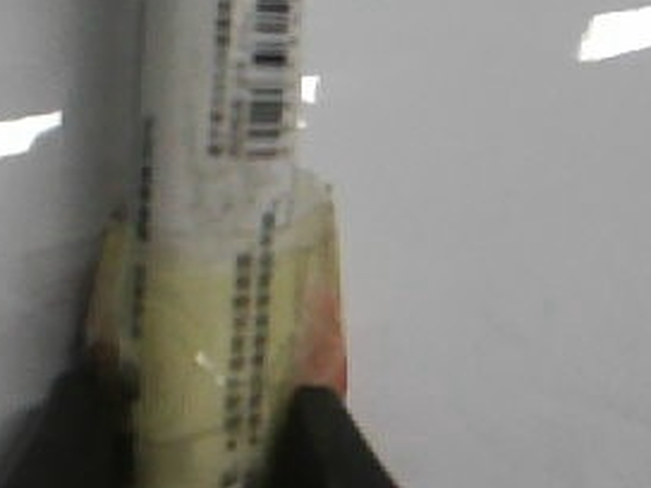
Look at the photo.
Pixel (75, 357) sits 12.7 cm from the camera.
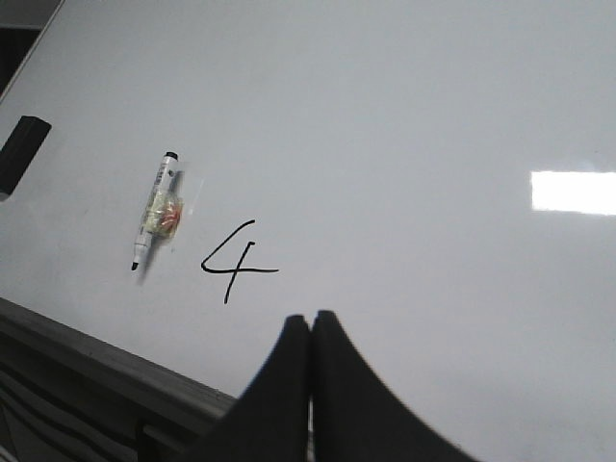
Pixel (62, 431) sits 64.7 cm from the camera.
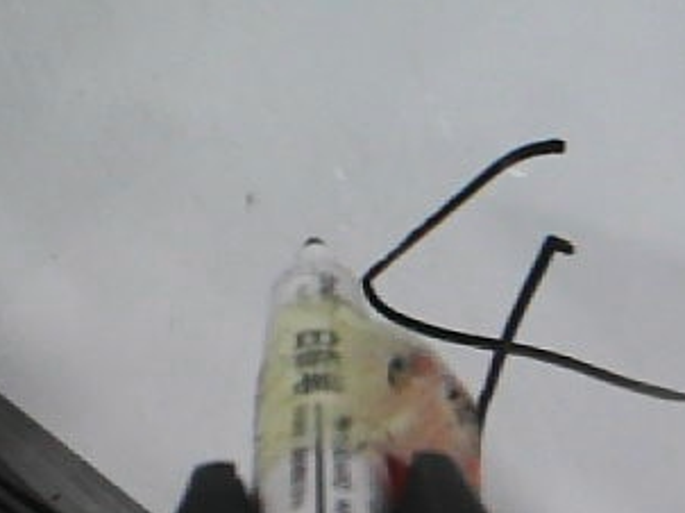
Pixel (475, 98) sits 26.9 cm from the camera.
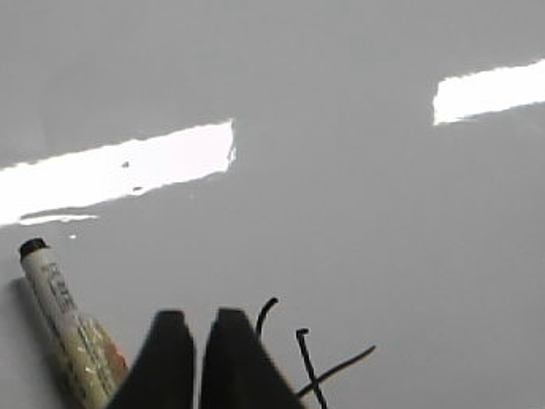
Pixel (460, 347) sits 44.1 cm from the camera.
